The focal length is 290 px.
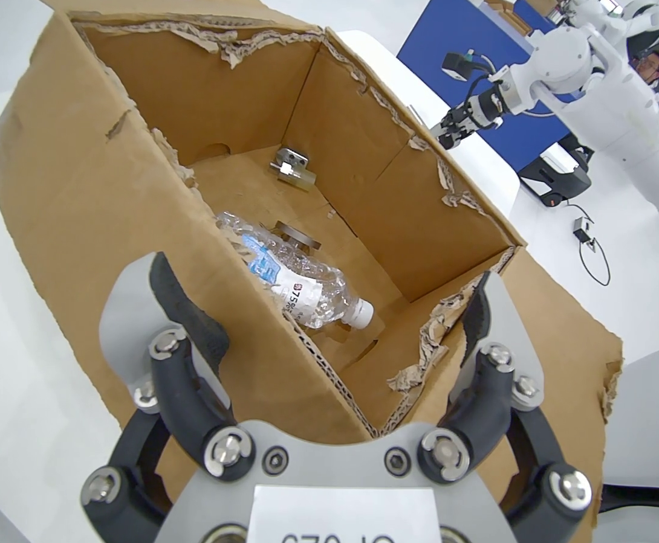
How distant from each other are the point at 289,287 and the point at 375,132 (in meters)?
0.193

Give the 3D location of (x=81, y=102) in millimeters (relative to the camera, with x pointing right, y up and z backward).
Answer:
(-132, 89, -143)

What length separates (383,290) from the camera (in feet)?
1.196

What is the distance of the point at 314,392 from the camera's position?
0.419 ft

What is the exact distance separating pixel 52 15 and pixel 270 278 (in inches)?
8.63

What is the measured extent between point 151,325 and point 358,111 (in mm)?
311

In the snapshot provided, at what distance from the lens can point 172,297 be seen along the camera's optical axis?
0.093m

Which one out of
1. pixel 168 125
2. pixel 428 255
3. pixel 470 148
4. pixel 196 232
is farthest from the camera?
pixel 470 148

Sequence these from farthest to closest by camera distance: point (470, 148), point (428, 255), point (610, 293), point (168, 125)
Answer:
point (610, 293), point (470, 148), point (428, 255), point (168, 125)

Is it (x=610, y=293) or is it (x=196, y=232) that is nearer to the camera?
(x=196, y=232)

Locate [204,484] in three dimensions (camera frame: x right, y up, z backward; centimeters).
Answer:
(-2.5, -4.3, -5.8)

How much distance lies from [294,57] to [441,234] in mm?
246

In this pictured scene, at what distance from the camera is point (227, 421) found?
0.069m

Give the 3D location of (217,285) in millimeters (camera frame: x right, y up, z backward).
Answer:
(-50, -6, -131)

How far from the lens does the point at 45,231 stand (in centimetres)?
15.7

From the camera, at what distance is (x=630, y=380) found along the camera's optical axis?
348 mm

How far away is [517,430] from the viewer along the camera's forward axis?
7.9 centimetres

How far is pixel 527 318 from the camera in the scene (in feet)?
0.687

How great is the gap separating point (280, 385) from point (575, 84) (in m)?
0.564

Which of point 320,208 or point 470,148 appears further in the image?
point 470,148

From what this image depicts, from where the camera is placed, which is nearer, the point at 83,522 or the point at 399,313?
the point at 83,522

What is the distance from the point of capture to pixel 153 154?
135 mm

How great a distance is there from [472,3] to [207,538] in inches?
49.02
